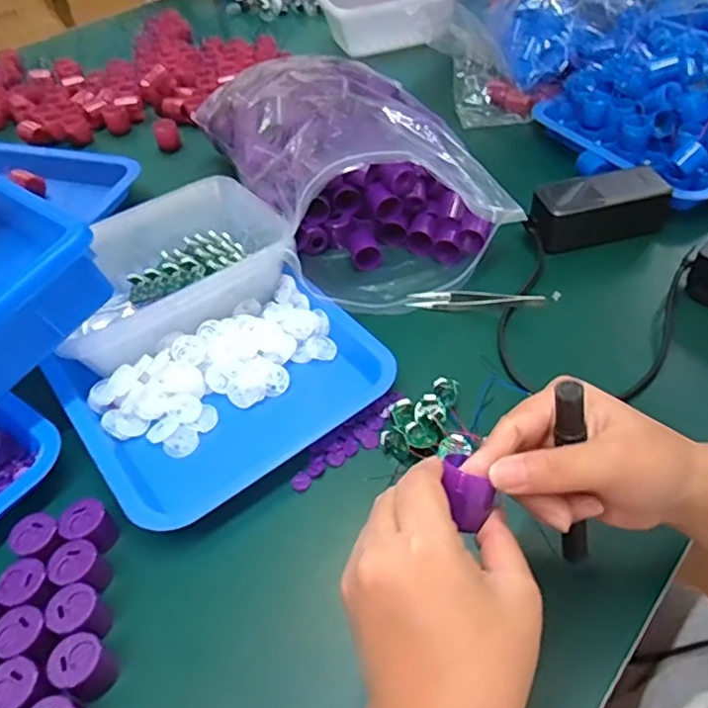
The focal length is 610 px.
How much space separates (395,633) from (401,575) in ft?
0.069

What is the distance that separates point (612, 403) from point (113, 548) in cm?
34.2

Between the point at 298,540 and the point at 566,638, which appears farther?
the point at 298,540

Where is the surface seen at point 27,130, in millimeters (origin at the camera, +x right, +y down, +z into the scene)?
(-432, -298, 839)

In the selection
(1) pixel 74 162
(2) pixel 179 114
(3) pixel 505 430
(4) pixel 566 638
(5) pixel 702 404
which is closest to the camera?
(3) pixel 505 430

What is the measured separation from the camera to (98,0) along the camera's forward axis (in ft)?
7.928

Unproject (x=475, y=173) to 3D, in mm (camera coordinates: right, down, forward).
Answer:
(117, -173, 573)

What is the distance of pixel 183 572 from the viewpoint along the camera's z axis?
41.8cm

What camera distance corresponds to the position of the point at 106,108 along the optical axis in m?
0.848

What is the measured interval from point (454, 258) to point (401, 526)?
0.405 m

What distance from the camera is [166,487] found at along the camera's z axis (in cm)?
44.6

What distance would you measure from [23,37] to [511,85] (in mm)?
2262

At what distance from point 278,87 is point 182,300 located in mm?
266

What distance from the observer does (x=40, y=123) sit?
841mm

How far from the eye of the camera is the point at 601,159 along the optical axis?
0.671 metres

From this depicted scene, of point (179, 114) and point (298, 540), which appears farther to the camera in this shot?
point (179, 114)

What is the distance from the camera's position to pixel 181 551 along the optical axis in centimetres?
42.8

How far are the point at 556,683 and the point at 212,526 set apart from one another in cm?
24.7

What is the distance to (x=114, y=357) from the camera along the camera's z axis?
491 mm

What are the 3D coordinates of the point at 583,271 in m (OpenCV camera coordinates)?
(0.233, -0.083, 0.597)

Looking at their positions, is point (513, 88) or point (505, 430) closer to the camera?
point (505, 430)

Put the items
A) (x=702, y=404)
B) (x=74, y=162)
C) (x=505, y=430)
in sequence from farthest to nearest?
(x=74, y=162) → (x=702, y=404) → (x=505, y=430)

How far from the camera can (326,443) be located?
0.466 meters
